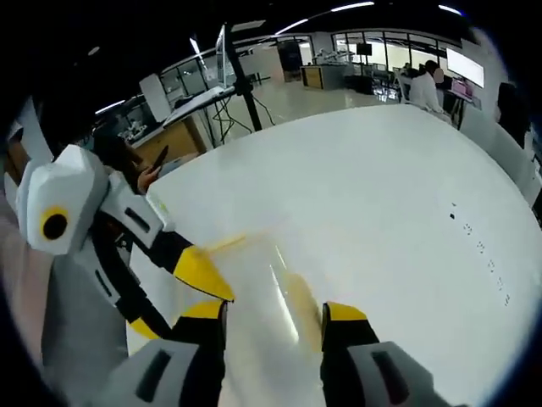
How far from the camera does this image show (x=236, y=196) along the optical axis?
29.6cm

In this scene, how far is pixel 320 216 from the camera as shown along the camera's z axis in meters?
0.23

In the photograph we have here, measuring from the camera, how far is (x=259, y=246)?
8.85 inches

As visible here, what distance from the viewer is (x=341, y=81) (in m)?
3.33

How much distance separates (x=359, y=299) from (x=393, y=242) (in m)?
0.08

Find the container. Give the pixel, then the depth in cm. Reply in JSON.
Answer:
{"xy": [271, 292], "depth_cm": 18.3}

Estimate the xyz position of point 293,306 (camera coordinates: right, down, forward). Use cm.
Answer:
(2.1, 9.3, 16.8)

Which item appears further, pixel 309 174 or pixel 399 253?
pixel 309 174

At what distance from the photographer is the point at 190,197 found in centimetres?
33.2

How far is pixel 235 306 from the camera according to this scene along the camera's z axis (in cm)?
18.1

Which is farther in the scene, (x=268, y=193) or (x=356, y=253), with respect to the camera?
(x=268, y=193)

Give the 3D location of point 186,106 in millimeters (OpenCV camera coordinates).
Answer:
(-348, -446, 564)

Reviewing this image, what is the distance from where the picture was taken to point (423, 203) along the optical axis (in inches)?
7.81

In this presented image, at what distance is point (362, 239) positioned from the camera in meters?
0.20

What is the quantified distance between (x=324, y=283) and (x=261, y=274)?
2.87 inches

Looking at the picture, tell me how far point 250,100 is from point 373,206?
28.33 inches

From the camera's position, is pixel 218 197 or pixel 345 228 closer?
pixel 345 228

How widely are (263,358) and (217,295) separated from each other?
102mm
